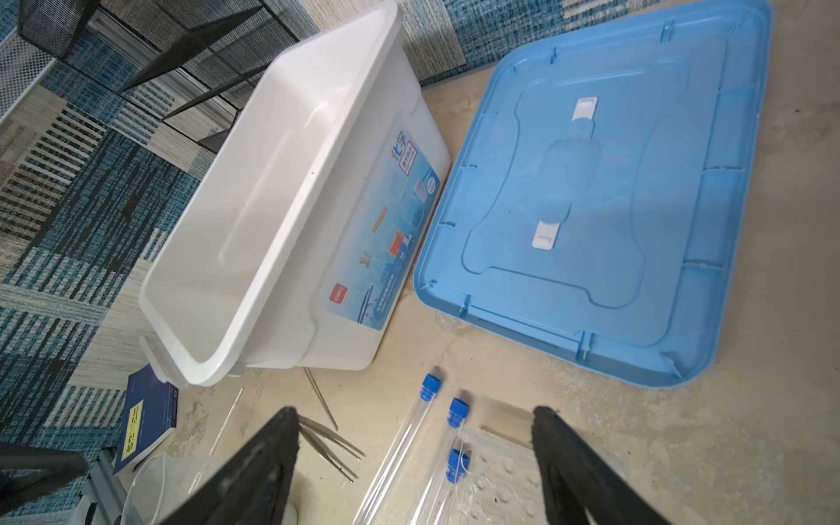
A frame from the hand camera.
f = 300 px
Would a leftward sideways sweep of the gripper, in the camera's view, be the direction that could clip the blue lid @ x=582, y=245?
No.
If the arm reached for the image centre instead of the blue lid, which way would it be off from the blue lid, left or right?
Left.
